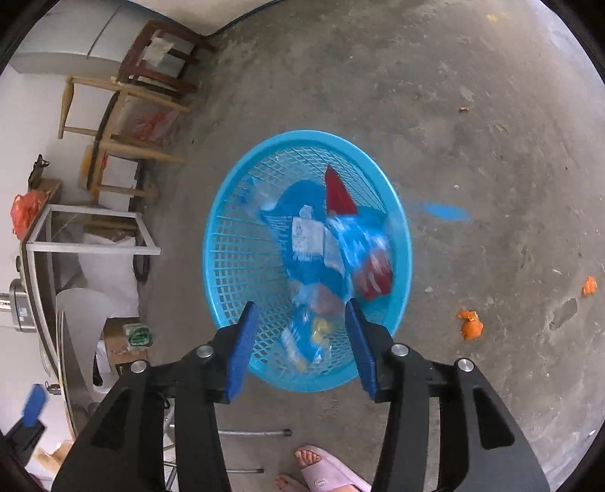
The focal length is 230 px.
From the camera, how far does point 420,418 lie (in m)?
0.043

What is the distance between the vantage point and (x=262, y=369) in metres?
0.220

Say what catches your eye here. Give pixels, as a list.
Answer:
- pink slipper (328, 472)
- blue plastic bags (302, 242)
- red wrapper (338, 190)

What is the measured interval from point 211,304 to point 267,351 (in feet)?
0.299

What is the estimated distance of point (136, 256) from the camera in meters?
1.188

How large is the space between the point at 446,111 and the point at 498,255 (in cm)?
23.4

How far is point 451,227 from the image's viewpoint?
27.5cm

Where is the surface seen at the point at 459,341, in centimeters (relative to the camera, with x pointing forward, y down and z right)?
(25.8, 13.2, 22.9)

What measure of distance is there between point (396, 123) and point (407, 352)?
1.227ft

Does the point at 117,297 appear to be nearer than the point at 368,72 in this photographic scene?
No

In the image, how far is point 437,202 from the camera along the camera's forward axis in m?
0.289

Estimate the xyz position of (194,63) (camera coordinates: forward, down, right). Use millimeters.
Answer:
(966, -1147, -651)

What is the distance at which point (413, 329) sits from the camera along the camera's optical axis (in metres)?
0.305

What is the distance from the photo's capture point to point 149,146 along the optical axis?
102.9 centimetres

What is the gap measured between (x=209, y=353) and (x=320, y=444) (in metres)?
0.525

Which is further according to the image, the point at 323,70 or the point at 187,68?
the point at 187,68

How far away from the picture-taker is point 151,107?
34.73 inches
